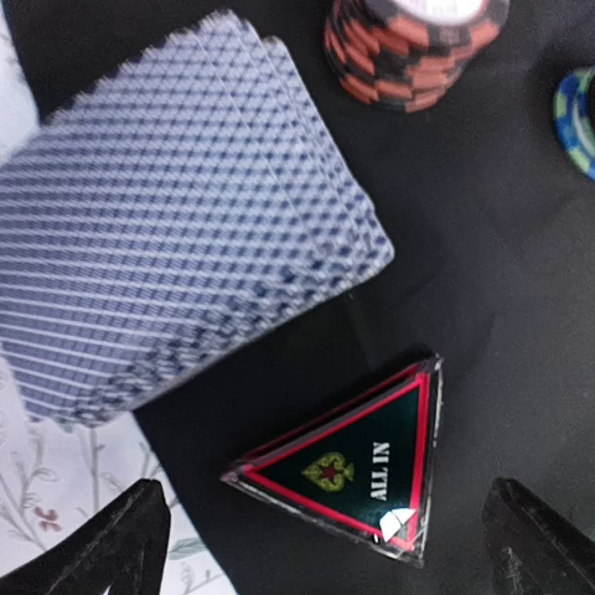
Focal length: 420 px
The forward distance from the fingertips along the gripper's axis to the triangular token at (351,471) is 0.018 metres.
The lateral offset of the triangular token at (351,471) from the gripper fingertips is 0.007 metres to the right.
